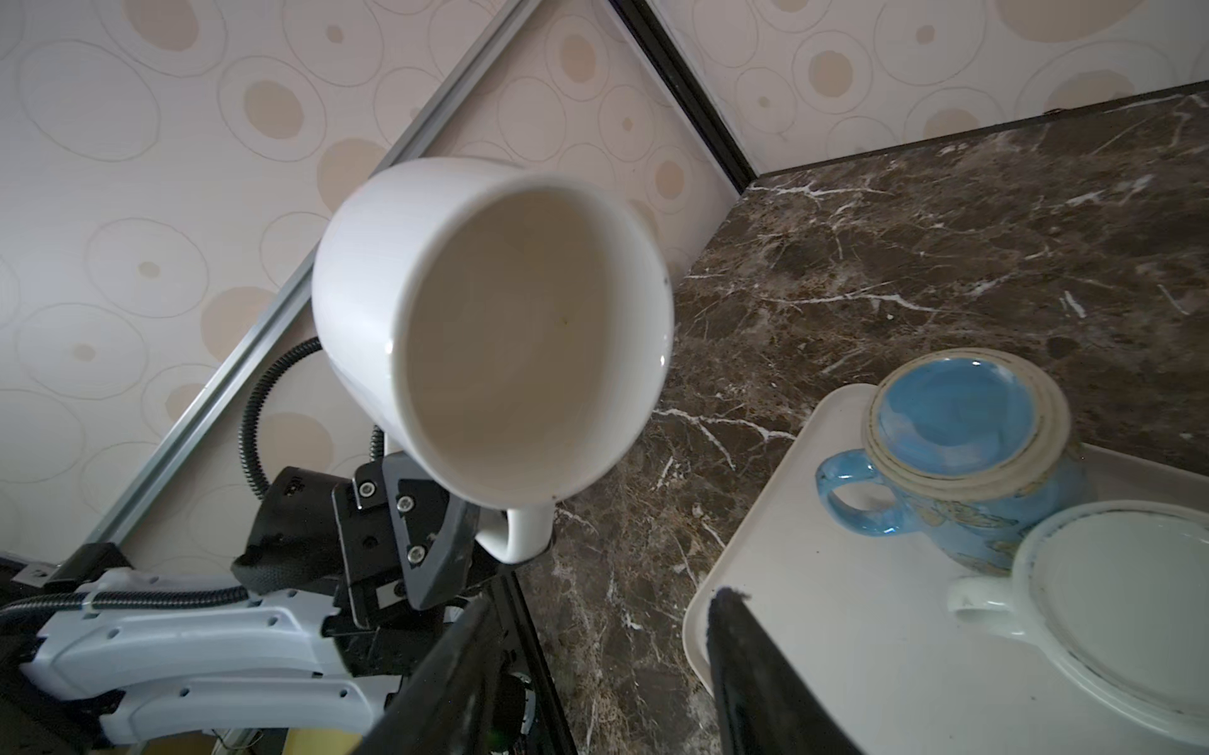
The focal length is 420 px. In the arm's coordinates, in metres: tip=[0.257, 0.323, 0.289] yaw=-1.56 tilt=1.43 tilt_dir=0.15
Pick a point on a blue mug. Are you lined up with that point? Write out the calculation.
Blue mug: at (968, 458)
Spot straight below the gripper: below the image
Error right in the image ≈ 0.092 m
Error up in the image ≈ 0.089 m
Image right, in the arm's axes = (cos(yaw), sin(yaw)) = (cos(-1.56), sin(-1.56)) = (0.011, -1.000)
Image up, in the arm's axes = (-sin(yaw), cos(yaw)) = (1.000, 0.011)
Move = error right × image right + error up × image up = 0.092 × (0.011, -1.000) + 0.089 × (1.000, 0.011) = (0.090, -0.091) m
Target = tip + move = (0.257, 0.323) + (0.090, -0.091) = (0.347, 0.232) m
Distance to move = √(0.090² + (-0.091)²) = 0.128 m
Lined up (within 0.02 m)? 0.128 ≥ 0.02, so no
